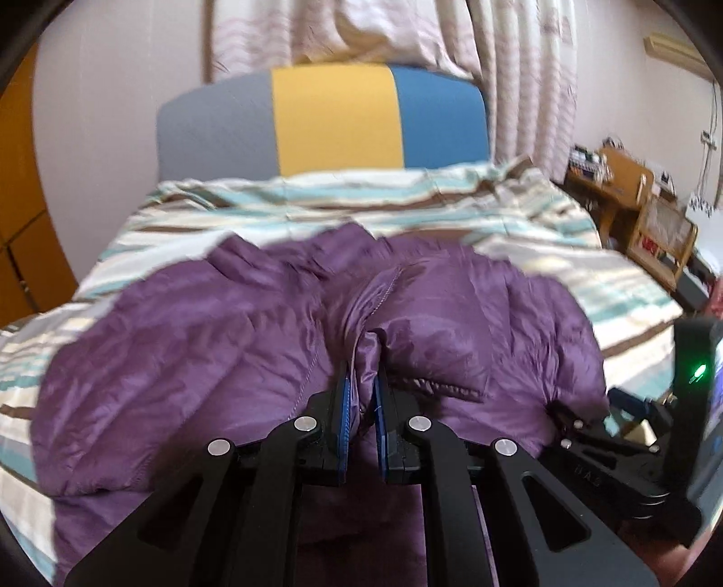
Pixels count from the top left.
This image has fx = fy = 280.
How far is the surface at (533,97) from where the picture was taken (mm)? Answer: about 819 millimetres
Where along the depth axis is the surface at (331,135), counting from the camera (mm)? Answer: about 715 millimetres
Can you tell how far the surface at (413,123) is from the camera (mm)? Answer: about 764 millimetres
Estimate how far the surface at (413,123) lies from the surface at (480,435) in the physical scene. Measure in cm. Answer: about 91.6 centimetres
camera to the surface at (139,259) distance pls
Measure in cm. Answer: about 36.1 centimetres
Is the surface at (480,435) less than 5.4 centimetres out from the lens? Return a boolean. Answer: false
